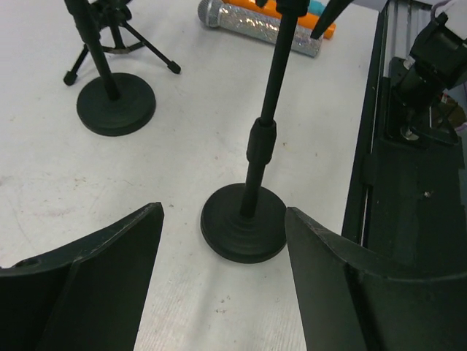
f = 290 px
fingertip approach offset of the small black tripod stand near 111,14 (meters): 0.360
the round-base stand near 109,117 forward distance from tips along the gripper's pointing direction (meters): 0.244
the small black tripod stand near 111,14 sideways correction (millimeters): 176 to the left
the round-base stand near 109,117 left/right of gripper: left
